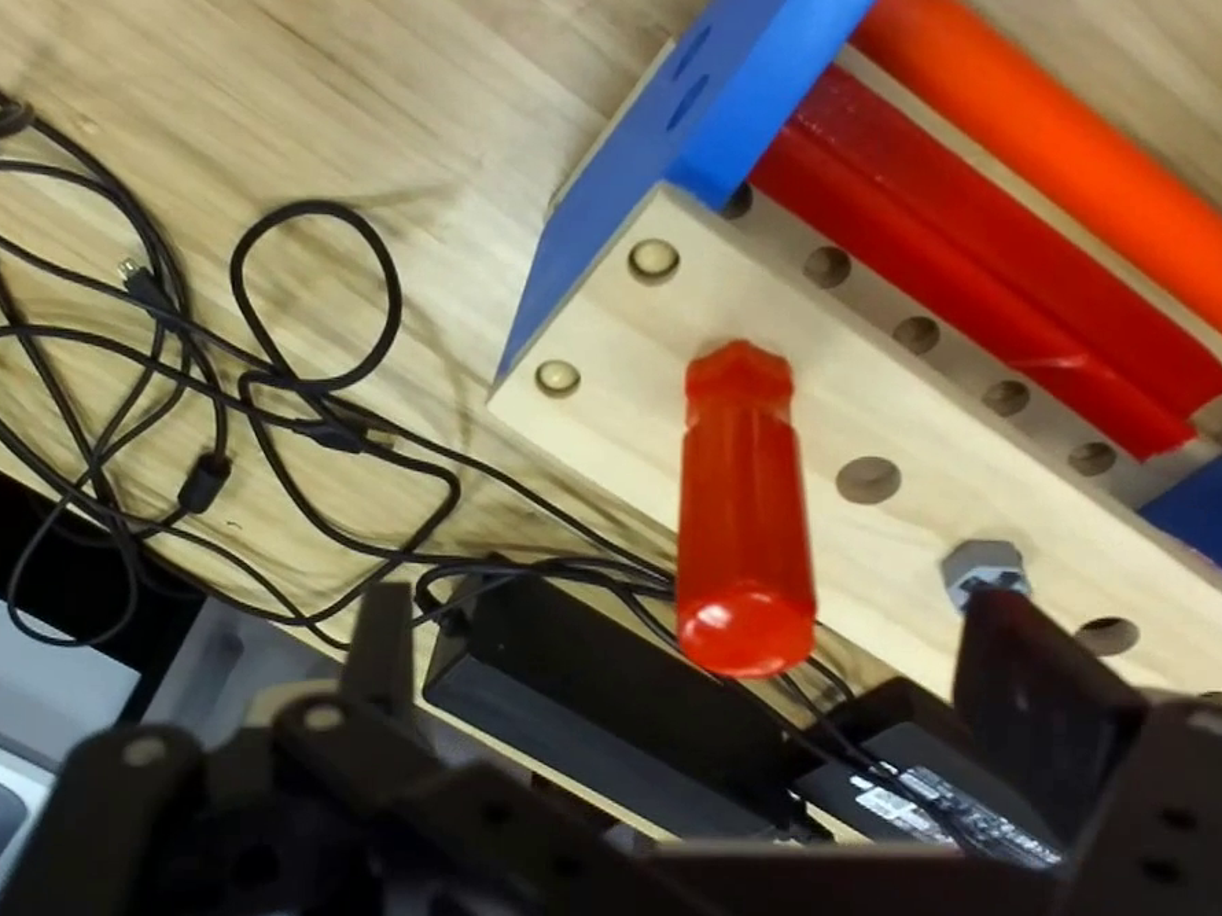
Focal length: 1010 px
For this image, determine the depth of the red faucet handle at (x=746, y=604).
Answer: 16.6cm or so.
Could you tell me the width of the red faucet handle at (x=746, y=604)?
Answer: About 2.3cm.
